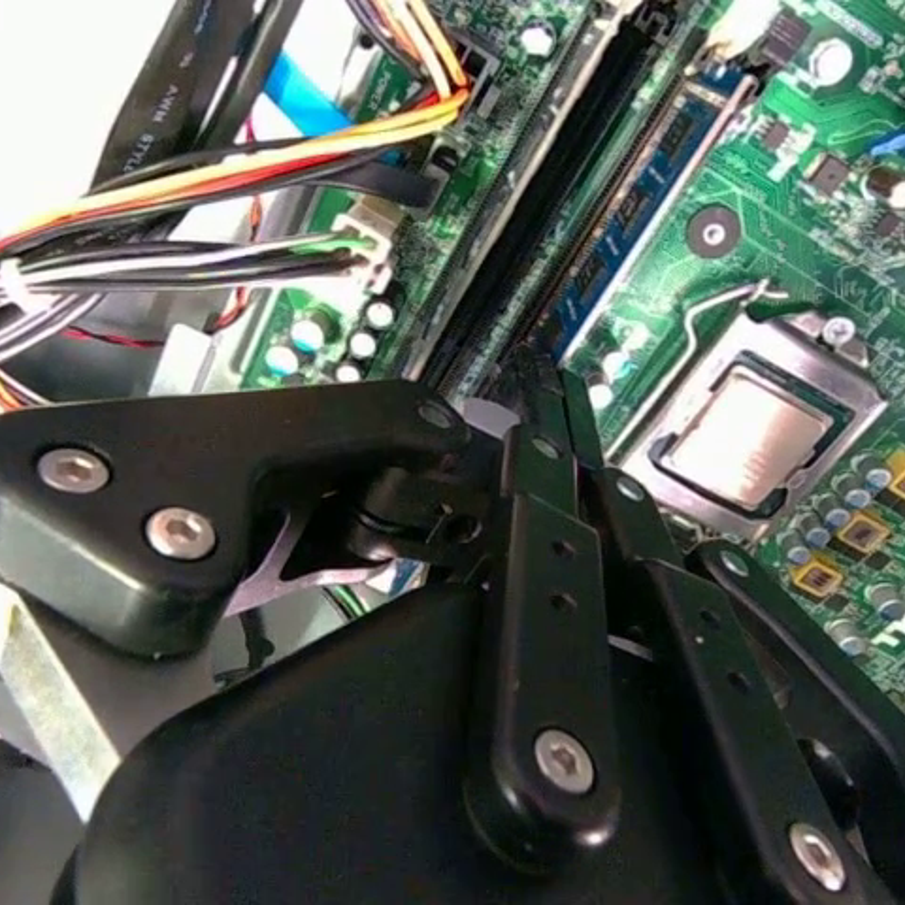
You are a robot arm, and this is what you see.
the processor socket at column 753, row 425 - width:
2.2 inches
